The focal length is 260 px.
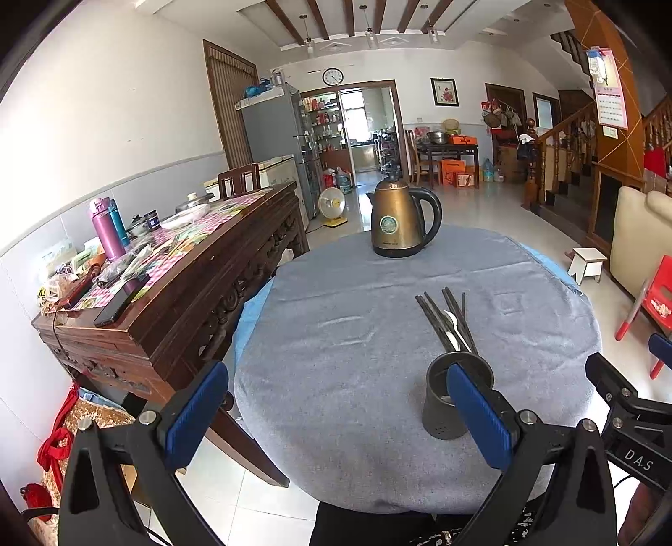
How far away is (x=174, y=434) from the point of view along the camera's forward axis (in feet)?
0.199

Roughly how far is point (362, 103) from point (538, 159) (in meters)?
3.260

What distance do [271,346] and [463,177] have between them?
168.87 inches

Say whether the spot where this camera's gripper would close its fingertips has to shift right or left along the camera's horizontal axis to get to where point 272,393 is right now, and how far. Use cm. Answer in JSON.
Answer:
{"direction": "left", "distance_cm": 10.5}

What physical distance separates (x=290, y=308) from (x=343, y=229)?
7.529 feet

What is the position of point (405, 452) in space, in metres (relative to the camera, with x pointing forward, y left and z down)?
(0.280, -0.092, 0.215)

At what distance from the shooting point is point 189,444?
0.220 feet

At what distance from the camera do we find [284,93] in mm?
2325

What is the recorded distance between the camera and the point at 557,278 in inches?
19.19

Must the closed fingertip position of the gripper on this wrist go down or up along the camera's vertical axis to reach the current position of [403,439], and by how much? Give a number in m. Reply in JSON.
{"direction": "down", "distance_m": 0.170}

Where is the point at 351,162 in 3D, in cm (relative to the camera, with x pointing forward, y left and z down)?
(432.8, -30.1, -231.3)

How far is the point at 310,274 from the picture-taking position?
725mm

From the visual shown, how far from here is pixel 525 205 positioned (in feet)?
8.584

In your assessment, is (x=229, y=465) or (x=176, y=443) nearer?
(x=176, y=443)

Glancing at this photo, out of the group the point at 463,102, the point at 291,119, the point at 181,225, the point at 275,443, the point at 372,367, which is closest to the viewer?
the point at 275,443

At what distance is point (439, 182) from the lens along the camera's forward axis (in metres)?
3.986

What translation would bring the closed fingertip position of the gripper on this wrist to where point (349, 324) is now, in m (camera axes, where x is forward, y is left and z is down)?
(0.391, -0.029, 0.038)

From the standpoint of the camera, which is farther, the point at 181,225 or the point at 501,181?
the point at 501,181

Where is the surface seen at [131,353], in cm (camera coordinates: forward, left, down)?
(31.0, 32.9, 10.5)

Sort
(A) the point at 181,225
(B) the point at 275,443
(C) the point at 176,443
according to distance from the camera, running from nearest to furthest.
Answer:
(C) the point at 176,443 < (B) the point at 275,443 < (A) the point at 181,225

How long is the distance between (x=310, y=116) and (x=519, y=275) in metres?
4.722

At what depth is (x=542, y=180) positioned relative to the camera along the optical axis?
220.0cm

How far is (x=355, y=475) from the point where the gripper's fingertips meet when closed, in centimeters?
24.5

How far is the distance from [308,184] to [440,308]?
2.856 metres

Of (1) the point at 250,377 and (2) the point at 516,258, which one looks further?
(2) the point at 516,258

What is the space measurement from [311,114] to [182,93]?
120.69 inches

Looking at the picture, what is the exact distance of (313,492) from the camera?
0.260 metres
